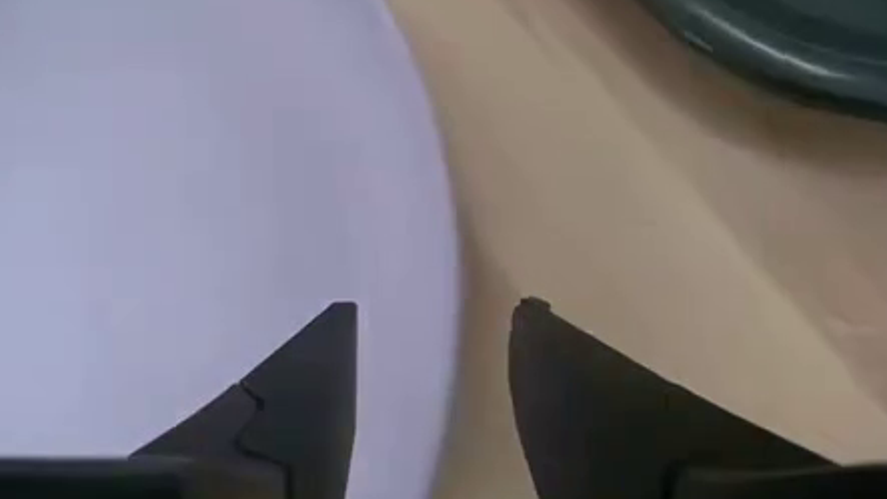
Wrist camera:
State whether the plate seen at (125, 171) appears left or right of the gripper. Easy: left.
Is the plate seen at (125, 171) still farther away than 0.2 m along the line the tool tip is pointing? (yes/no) no
